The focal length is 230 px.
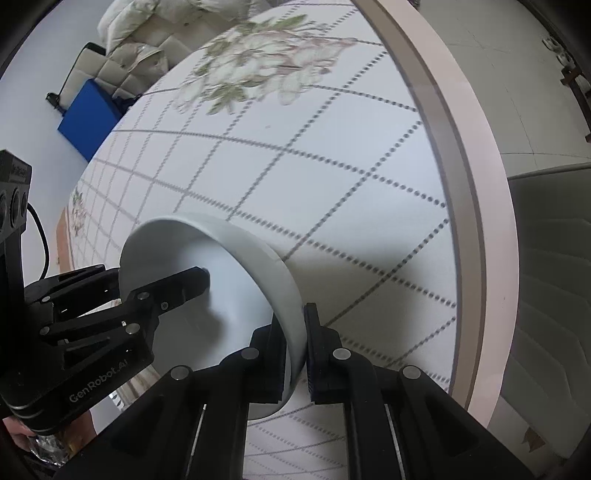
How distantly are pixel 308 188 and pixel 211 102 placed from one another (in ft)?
0.410

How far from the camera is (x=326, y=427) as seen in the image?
0.521 ft

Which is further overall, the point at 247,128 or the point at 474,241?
the point at 247,128

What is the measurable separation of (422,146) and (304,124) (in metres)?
0.077

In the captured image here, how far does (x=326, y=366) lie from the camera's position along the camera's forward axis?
0.072m

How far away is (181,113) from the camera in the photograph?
0.571 feet

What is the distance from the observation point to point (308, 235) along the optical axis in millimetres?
144

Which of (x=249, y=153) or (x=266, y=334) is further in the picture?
(x=249, y=153)

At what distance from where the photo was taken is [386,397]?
0.060 m

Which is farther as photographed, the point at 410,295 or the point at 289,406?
the point at 289,406

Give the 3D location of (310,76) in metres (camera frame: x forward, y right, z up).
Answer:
(0.127, 0.011, 0.123)

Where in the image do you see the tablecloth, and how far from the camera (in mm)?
(351, 177), 129 mm

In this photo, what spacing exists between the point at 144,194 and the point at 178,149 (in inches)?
2.74

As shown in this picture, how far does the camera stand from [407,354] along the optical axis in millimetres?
128

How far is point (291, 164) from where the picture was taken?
142 mm

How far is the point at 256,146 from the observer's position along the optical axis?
14.9cm

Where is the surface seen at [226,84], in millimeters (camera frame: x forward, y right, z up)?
(152, -59, 144)

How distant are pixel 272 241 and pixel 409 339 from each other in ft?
0.373
